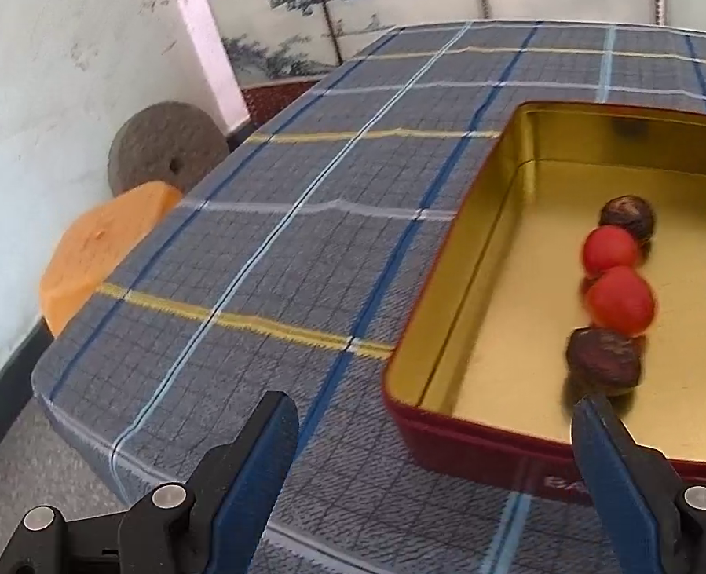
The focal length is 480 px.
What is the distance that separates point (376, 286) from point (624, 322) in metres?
0.14

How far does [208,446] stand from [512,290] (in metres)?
0.18

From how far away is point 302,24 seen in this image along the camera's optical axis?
1.36m

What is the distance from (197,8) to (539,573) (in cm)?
184.2

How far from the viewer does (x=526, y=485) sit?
6.36 inches

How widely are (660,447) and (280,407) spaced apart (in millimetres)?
154

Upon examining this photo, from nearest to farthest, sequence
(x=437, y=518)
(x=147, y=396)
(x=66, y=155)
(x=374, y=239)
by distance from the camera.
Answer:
(x=437, y=518), (x=147, y=396), (x=374, y=239), (x=66, y=155)

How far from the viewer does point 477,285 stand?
0.25 m

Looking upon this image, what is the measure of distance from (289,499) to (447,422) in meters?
0.08

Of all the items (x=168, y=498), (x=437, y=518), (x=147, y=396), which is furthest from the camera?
(x=147, y=396)

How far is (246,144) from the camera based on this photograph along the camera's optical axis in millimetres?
485

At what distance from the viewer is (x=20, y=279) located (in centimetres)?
123.7

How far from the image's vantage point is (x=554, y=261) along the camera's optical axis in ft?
0.82

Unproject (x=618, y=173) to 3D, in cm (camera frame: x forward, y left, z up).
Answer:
(28.4, -17.7, 7.7)

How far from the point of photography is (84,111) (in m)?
1.30

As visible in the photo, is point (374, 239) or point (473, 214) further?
point (374, 239)

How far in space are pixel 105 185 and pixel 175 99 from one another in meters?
0.41

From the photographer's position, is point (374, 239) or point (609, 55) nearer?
point (374, 239)

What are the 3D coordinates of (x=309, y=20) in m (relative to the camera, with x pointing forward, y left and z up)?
(1.340, 0.162, 0.820)

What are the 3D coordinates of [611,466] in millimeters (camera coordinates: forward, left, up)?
(77, -48, -35)

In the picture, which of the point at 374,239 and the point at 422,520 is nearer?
the point at 422,520

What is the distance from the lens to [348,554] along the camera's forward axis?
0.540 feet

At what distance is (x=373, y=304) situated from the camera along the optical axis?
26.8 cm
